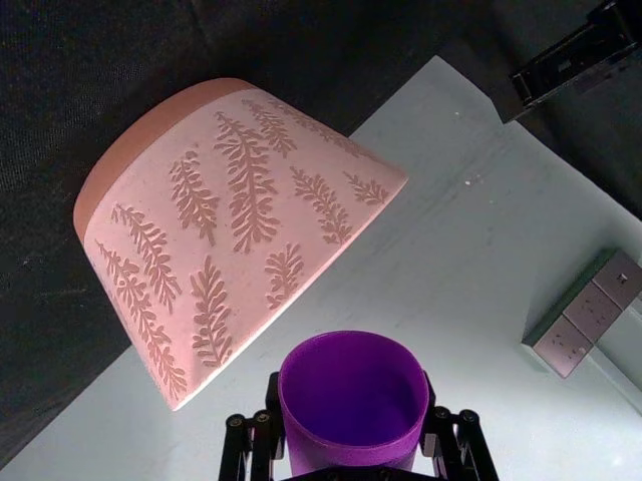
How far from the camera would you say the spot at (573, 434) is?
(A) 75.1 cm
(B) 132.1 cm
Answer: (A) 75.1 cm
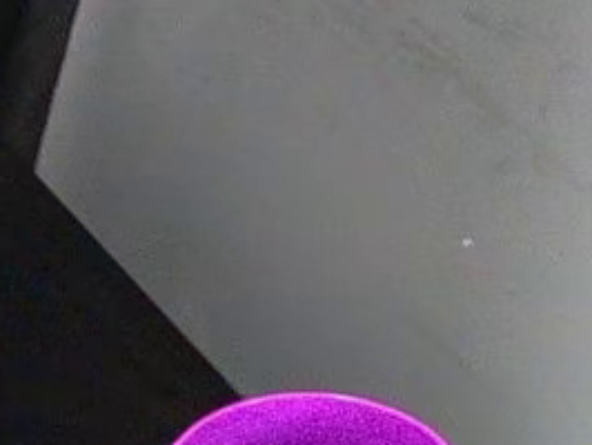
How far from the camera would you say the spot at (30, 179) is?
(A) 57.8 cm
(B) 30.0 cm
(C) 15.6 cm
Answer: (A) 57.8 cm
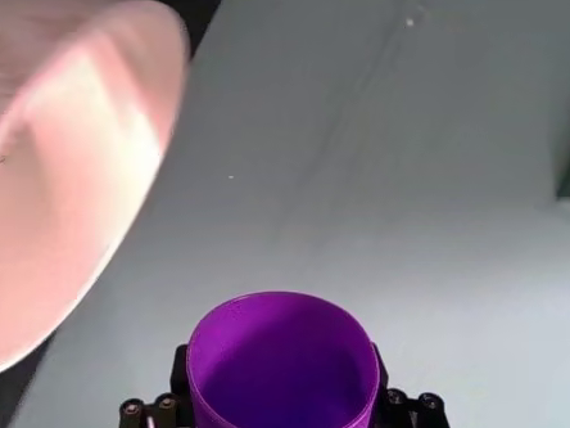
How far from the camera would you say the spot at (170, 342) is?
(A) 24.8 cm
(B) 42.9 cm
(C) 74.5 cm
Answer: (C) 74.5 cm
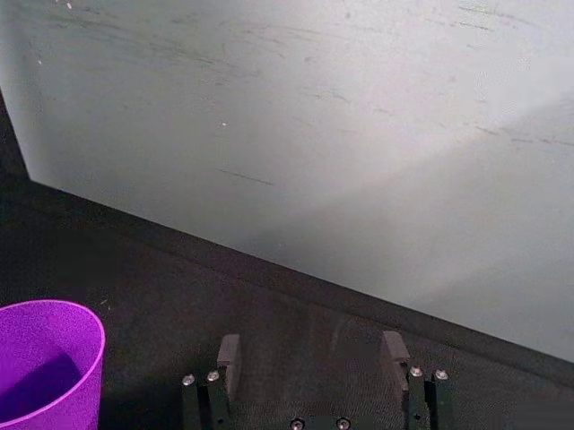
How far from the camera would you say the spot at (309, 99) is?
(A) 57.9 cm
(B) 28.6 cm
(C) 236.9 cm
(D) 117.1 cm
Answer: (A) 57.9 cm
